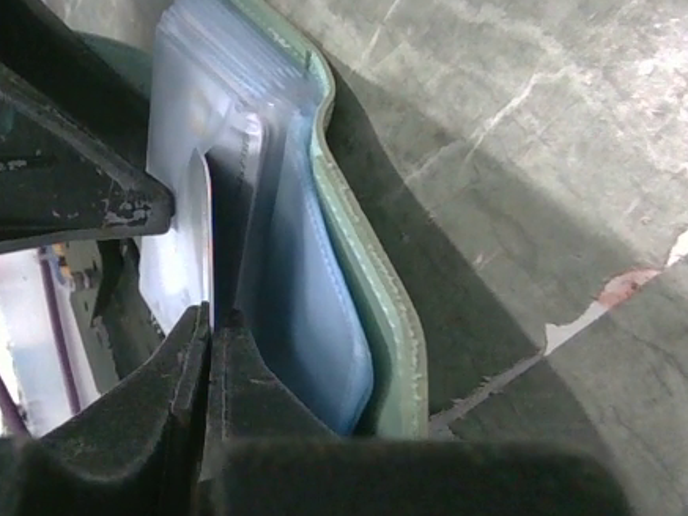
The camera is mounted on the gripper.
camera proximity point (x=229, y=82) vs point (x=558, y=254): Point (x=558, y=254).
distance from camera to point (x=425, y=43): 0.128 metres.
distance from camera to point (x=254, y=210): 0.150 metres.
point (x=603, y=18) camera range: 0.099 metres.
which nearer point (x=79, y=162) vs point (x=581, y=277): Point (x=581, y=277).
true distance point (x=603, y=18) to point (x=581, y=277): 0.038 metres.
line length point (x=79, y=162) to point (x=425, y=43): 0.096 metres.
